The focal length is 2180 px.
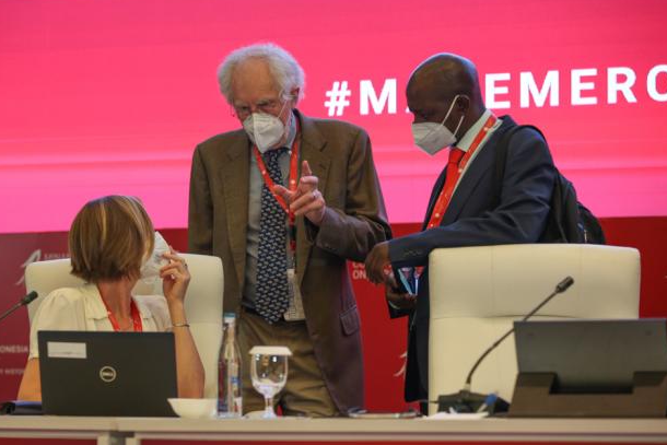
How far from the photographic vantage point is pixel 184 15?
392 inches

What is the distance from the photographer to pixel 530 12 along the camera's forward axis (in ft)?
30.0

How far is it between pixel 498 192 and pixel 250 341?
0.84 m

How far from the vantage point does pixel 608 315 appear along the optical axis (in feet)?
17.6

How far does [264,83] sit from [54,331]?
7.46 ft

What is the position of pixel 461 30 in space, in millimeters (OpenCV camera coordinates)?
(544, -815, 9252)

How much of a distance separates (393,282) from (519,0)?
294cm

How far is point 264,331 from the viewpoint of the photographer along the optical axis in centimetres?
631

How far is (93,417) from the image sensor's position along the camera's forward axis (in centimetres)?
413

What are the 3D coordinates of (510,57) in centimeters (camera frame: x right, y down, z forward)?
(74, -69, 914)

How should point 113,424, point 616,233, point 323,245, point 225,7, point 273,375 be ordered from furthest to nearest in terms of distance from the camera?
1. point 225,7
2. point 616,233
3. point 323,245
4. point 273,375
5. point 113,424

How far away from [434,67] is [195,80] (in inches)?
139

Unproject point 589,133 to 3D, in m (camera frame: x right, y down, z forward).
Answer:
(1.05, -0.36, 8.93)

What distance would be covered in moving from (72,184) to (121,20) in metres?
0.79

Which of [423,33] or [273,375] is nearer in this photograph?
[273,375]

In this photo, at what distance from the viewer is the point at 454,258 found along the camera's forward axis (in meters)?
5.50

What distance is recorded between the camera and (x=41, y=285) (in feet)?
19.4

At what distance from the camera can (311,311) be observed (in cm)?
629

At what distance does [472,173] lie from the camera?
620 centimetres

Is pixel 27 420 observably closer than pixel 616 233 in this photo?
Yes

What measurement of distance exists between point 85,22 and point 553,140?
8.01 ft

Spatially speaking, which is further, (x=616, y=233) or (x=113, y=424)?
(x=616, y=233)

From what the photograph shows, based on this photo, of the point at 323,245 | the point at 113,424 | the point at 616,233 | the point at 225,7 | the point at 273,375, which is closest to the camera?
the point at 113,424
